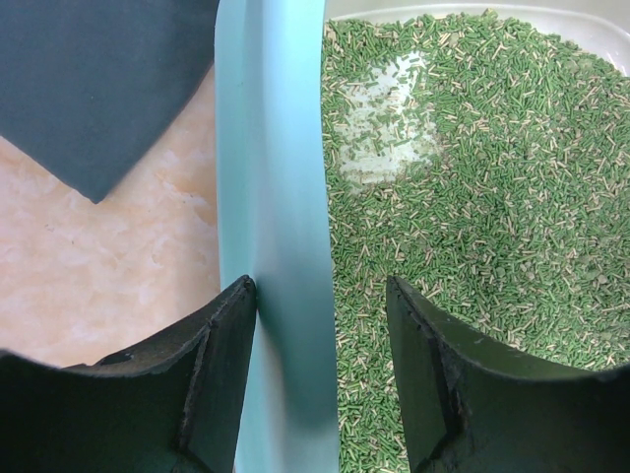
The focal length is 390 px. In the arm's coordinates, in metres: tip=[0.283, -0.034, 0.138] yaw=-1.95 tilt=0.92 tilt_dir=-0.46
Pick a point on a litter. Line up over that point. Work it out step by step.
Litter: pixel (492, 197)
Spot straight below the gripper: (322, 286)
Offset right in the picture ≈ 0.129 m
Offset up in the picture ≈ 0.051 m
Picture right, in the arm's axes = (cos(yaw), sin(yaw)) = (cos(-1.95), sin(-1.95)) = (-0.370, -0.929)
Picture up, in the arm's axes = (-sin(yaw), cos(yaw)) = (0.929, -0.370)
Move = offset right × picture right + offset up × picture up = 0.129 × (-0.370, -0.929) + 0.051 × (0.929, -0.370) = (0.000, -0.139) m
New position = tip + move = (0.283, -0.034) + (0.000, -0.139) = (0.283, -0.173) m
Length of the move = √(0.000² + (-0.139)²) = 0.139 m
Lined up before moving (within 0.02 m)? 0.139 ≥ 0.02, so no
